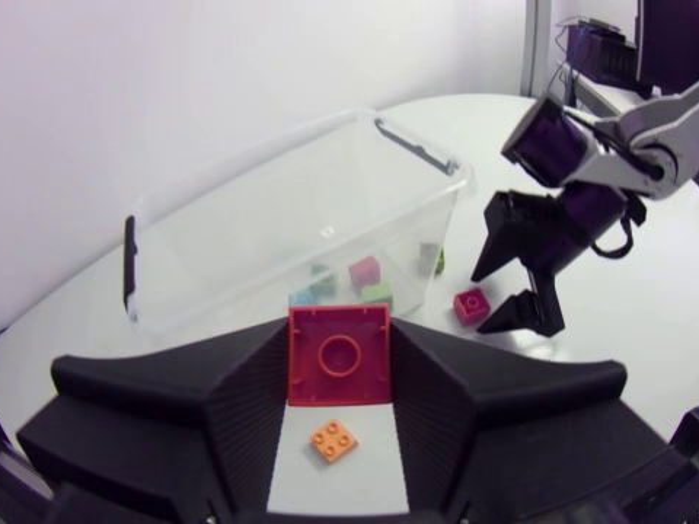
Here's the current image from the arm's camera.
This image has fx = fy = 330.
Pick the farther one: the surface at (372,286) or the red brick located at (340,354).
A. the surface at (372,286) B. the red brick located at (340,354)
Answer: A
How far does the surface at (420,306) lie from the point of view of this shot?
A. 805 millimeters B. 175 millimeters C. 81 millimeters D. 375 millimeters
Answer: D
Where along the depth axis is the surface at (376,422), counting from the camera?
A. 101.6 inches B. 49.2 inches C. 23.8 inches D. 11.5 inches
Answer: D
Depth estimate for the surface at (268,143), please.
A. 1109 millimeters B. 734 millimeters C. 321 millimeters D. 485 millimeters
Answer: C
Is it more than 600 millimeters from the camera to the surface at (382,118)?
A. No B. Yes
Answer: A
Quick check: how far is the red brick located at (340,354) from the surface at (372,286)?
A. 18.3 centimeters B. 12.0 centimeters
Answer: A
